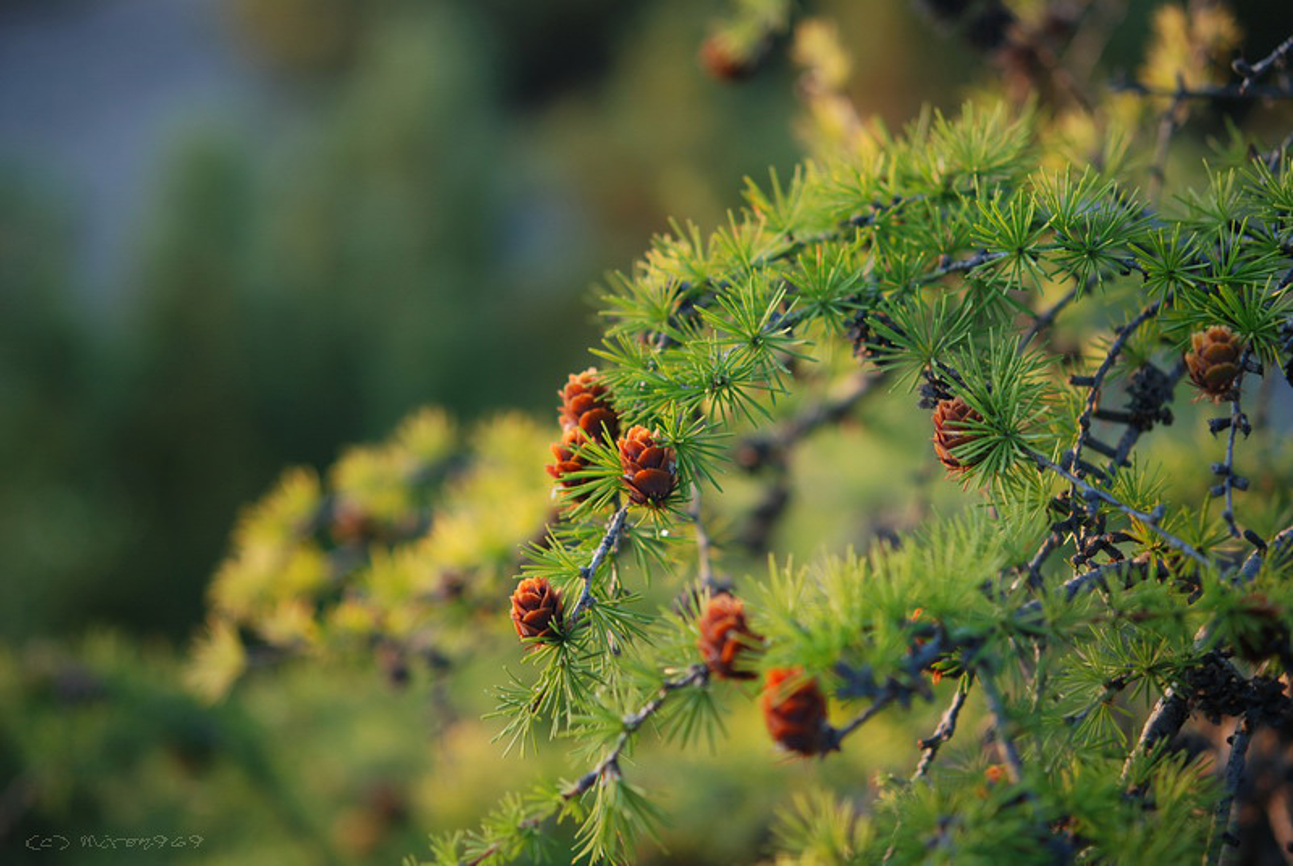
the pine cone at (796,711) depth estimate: 26.0 centimeters.
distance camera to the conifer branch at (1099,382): 32.0 centimeters.
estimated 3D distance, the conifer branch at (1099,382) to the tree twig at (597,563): 15.1 centimeters.
